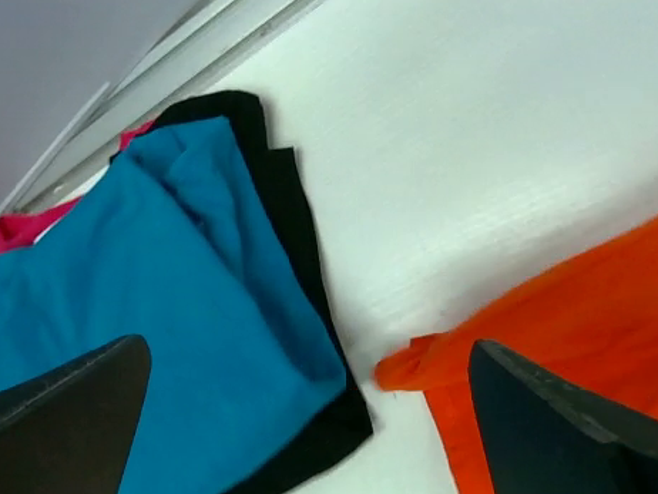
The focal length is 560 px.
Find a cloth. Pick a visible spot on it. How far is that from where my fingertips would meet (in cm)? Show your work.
Where the fingertips would meet: pixel (308, 348), depth: about 14.9 cm
Cloth: pixel (181, 268), depth: about 31.8 cm
Ahead = object depth - fingertip depth = 31.8 - 14.9 = 16.9 cm
Right of the fingertips: about -7.9 cm
Down from the fingertips: about -2.6 cm
Distance = sqrt(ahead^2 + right^2 + down^2) = sqrt(16.9^2 + (-7.9)^2 + (-2.6)^2) = 18.8 cm
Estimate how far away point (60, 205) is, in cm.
38.9
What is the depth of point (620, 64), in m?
0.298
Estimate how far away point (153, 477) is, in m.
0.320
